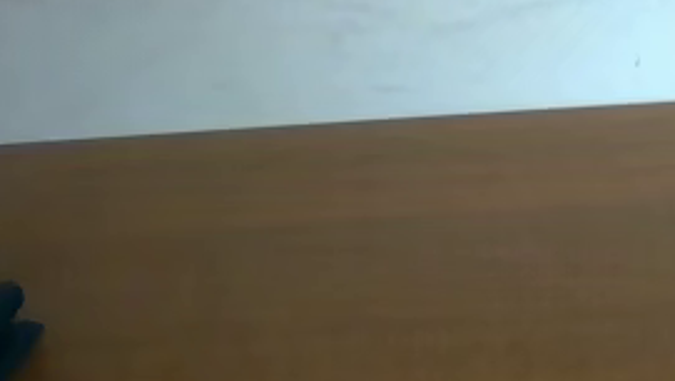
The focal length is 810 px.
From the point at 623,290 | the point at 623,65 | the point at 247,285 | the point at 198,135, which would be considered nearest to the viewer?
the point at 623,290

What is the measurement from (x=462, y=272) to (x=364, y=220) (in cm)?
8.6

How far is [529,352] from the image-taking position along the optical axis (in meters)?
0.368

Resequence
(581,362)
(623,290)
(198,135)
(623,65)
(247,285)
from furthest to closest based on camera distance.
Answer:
(198,135) > (623,65) > (247,285) > (623,290) > (581,362)

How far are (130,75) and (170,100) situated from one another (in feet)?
0.109

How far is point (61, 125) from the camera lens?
67.1 centimetres

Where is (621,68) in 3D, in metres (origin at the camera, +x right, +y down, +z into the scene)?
(0.216, -0.093, 0.594)

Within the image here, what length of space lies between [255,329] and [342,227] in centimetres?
10.2

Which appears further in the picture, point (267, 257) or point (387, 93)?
point (387, 93)

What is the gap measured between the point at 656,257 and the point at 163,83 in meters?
0.394

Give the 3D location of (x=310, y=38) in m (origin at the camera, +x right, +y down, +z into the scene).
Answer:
(-0.017, -0.112, 0.614)

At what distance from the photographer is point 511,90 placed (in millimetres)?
613

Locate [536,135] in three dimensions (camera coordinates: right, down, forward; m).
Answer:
(0.145, -0.040, 0.575)

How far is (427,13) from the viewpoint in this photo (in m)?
0.594

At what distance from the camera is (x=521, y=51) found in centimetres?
59.7

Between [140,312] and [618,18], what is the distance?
386mm

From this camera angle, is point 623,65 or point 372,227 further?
point 623,65

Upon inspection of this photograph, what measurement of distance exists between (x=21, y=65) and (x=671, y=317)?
0.507 m

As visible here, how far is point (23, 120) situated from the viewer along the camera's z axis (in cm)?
67.4

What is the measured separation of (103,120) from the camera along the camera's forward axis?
666 millimetres

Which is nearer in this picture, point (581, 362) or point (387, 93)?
point (581, 362)

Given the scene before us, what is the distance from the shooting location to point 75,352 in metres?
0.422

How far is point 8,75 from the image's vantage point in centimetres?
65.7
